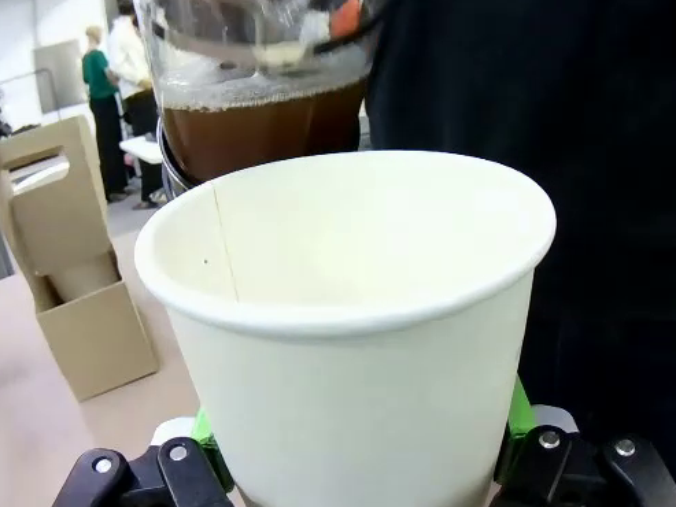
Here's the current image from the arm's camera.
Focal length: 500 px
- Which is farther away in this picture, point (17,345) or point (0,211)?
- Point (17,345).
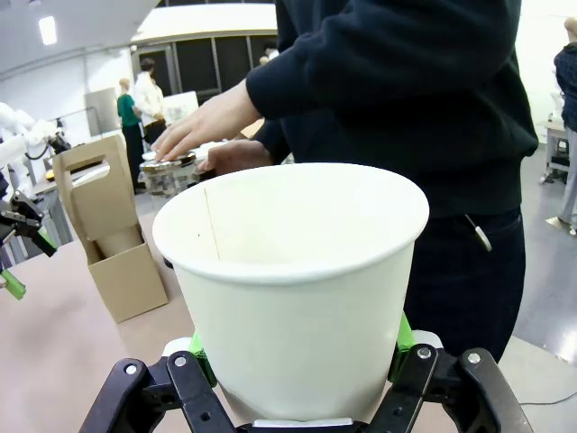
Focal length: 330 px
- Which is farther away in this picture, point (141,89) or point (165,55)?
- Point (165,55).
